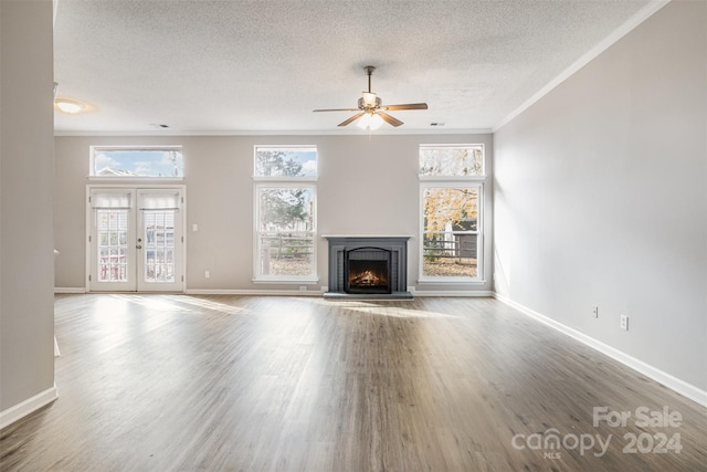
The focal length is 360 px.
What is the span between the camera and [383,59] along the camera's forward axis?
385 cm

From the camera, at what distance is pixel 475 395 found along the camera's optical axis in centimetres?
255

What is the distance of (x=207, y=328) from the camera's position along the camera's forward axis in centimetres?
433

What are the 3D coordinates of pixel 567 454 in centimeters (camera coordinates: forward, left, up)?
(188, -111, -113)

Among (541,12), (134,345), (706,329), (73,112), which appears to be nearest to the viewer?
(706,329)

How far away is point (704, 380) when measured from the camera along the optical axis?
249cm

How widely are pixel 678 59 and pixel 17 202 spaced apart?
4.65 m

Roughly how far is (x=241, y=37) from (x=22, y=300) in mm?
2762

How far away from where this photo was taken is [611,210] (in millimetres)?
3441

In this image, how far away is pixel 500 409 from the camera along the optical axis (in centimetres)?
234

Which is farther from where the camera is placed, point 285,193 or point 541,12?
point 285,193

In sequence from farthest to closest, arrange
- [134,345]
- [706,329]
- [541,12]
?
[134,345] → [541,12] → [706,329]

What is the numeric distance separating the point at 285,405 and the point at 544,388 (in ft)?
6.16

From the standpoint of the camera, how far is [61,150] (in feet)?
22.4

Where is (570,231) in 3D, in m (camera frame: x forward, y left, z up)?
(4.10, -2.45, 0.05)

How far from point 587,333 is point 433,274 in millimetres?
3075

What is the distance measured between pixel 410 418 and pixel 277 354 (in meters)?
1.59

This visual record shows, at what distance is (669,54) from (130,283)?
8075 millimetres

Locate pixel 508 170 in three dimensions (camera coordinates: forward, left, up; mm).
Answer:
(5906, -2530, 1062)

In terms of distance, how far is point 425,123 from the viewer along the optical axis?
6172mm

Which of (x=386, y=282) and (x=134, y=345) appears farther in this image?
(x=386, y=282)

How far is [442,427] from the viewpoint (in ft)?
6.95
